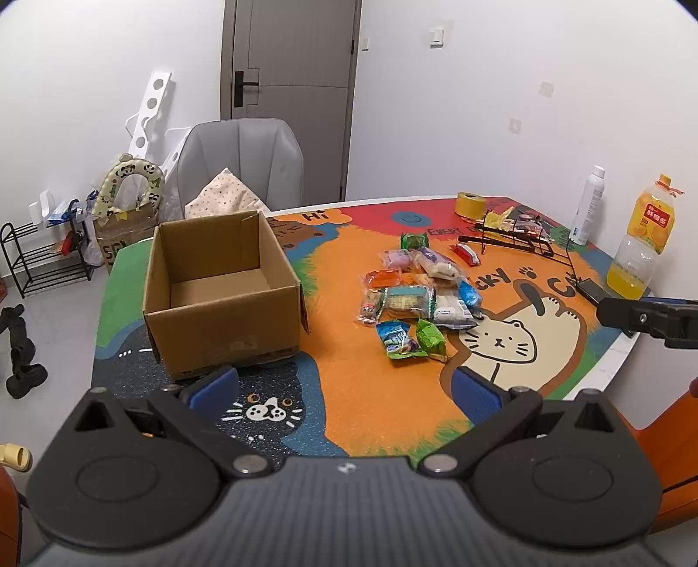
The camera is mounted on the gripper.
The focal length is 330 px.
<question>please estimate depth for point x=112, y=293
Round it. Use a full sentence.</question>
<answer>From where the picture was taken, point x=112, y=293 is about 0.4 meters away.</answer>
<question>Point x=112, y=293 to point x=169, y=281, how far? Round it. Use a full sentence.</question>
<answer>The estimated distance from point x=169, y=281 to point x=112, y=293 is 0.1 meters.</answer>
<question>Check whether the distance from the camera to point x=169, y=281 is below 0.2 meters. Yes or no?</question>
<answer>no</answer>
